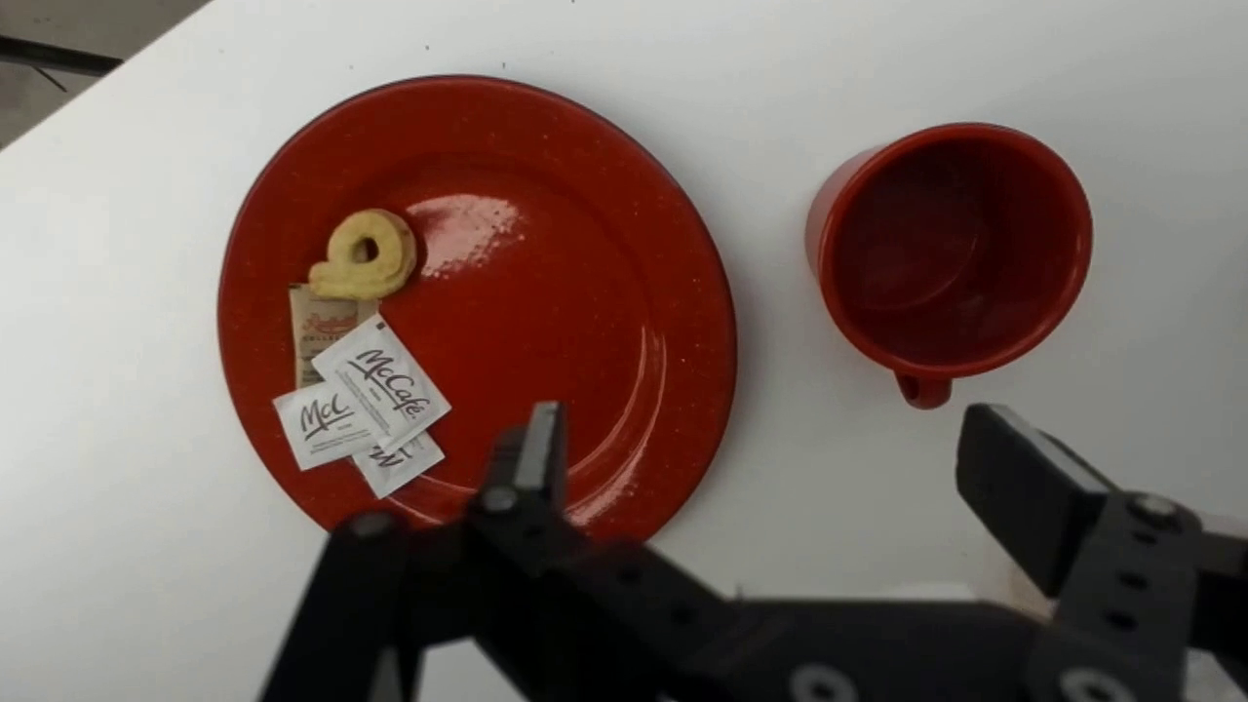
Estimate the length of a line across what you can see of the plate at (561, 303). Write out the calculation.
True span: about 25.5 cm
Edges: (219, 295), (732, 314)
Span in the image = sqrt((732 - 219)^2 + (314 - 295)^2) = 513 px
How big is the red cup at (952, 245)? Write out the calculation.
True span: about 9.7 cm
Edges: (890, 143), (1020, 355)
Span in the image = sqrt((1020 - 890)^2 + (355 - 143)^2) = 249 px
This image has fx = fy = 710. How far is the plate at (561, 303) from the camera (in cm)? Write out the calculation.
Depth = focal length * true span / span in the image = 710 * 25.5 / 513 = 35.3 cm
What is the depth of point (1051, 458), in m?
0.133
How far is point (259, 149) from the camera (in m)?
0.360
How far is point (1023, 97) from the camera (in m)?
0.321
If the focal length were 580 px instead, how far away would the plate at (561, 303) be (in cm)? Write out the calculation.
Depth = focal length * true span / span in the image = 580 * 25.5 / 513 = 28.8 cm
